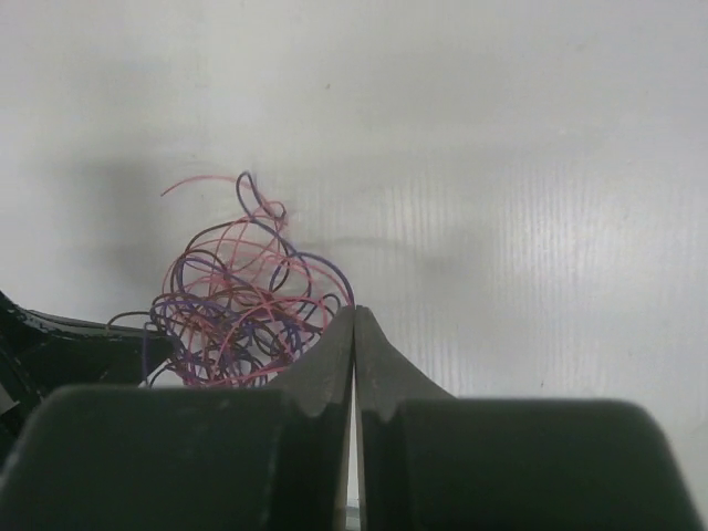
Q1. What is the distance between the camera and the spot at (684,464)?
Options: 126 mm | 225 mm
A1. 225 mm

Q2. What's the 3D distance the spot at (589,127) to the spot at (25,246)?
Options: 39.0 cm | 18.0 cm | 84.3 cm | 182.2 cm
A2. 39.0 cm

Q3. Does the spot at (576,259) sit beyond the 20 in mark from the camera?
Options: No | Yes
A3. No

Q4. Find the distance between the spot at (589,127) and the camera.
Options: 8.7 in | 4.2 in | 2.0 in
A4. 8.7 in

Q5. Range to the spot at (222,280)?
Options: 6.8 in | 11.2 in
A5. 11.2 in

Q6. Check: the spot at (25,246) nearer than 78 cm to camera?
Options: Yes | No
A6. Yes

